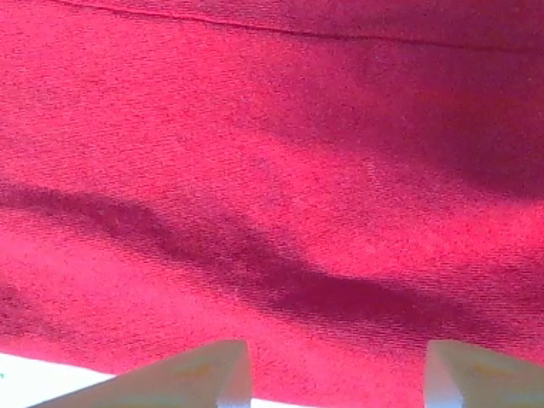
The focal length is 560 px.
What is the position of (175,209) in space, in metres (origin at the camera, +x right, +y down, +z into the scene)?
(-0.026, 0.001, 0.156)

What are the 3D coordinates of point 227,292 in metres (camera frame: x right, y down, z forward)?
(-0.012, 0.024, 0.154)

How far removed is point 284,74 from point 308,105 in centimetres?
1.0

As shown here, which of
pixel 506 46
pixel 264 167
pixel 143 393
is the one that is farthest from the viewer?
pixel 264 167

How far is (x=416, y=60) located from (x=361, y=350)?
0.078 meters

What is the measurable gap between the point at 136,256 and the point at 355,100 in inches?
2.97

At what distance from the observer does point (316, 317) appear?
5.91 inches

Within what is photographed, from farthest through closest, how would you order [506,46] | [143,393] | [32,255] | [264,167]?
[32,255], [264,167], [506,46], [143,393]

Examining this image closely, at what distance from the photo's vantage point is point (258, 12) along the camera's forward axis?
137mm

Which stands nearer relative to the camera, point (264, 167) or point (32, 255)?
point (264, 167)

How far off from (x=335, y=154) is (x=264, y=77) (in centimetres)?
2.7

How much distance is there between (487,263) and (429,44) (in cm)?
5.7

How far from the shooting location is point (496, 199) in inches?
5.30

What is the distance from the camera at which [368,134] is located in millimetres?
138

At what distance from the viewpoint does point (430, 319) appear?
143 mm

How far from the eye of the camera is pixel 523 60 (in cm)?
12.6

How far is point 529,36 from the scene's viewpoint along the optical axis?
124 mm

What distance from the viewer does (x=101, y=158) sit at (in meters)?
0.158

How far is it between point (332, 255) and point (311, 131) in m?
0.033

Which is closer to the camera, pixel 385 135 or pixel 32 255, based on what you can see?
pixel 385 135

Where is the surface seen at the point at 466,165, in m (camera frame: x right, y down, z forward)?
(0.048, -0.009, 0.134)

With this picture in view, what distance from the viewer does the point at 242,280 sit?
152 millimetres

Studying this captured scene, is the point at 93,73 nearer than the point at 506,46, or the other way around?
the point at 506,46
